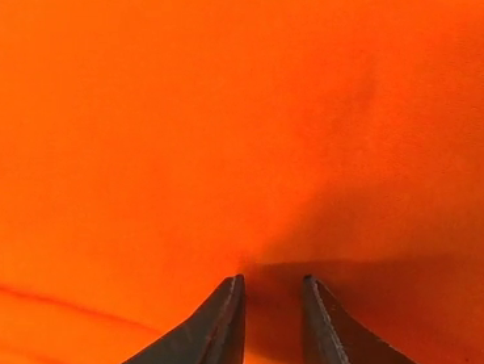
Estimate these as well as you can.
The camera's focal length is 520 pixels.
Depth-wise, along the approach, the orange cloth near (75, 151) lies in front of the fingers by 3.8 centimeters.
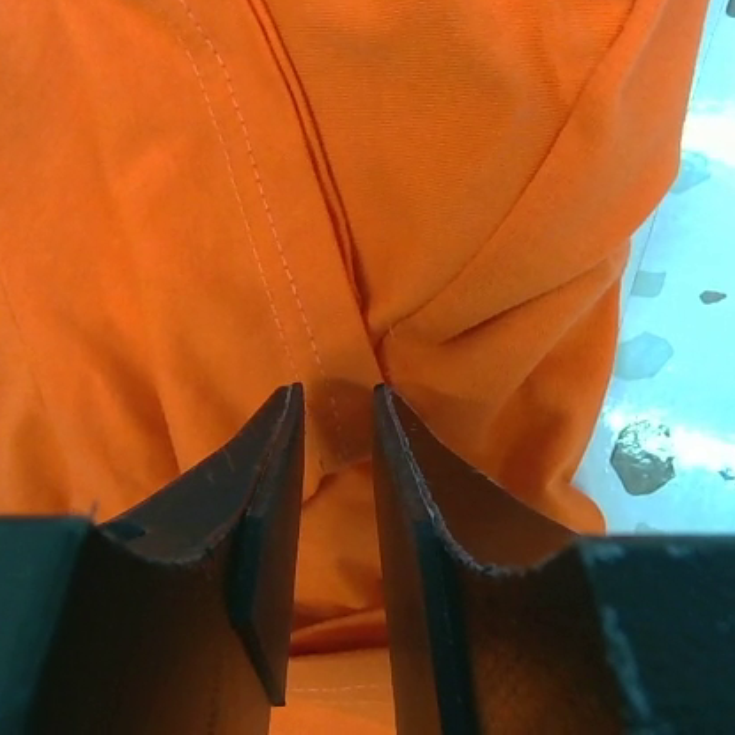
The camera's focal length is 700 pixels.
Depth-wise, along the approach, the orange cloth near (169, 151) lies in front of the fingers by 4.9 centimeters.
